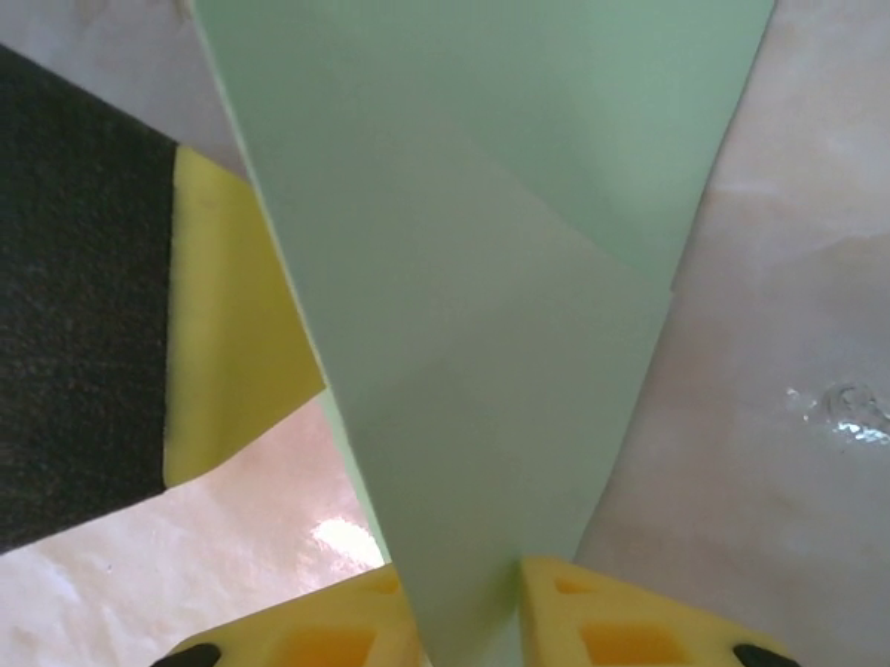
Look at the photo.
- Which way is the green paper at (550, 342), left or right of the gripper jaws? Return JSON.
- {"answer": "right"}
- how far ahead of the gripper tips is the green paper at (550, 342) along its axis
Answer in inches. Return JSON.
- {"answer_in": 0.8}
